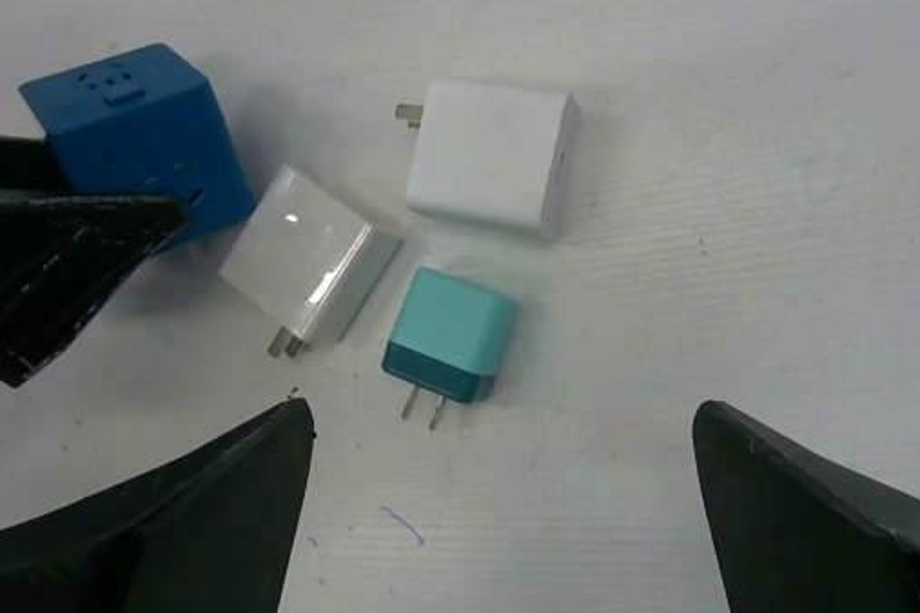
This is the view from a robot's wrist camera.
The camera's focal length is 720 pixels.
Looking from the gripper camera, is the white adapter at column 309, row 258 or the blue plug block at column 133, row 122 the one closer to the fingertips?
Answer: The white adapter
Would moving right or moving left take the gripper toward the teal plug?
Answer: Left
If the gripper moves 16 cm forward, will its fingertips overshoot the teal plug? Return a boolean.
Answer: True
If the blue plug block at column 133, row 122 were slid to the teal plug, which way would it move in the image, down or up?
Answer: Down
